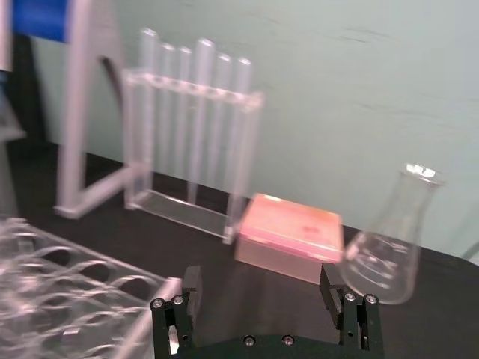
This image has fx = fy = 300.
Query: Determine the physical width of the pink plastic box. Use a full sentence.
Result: Side to side, the width of the pink plastic box is about 118 millimeters.
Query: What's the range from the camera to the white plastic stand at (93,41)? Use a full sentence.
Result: The distance between the lens and the white plastic stand at (93,41) is 339 millimeters.
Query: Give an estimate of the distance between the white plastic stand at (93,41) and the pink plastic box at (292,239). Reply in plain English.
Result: Straight-line distance, the white plastic stand at (93,41) to the pink plastic box at (292,239): 326 millimeters.
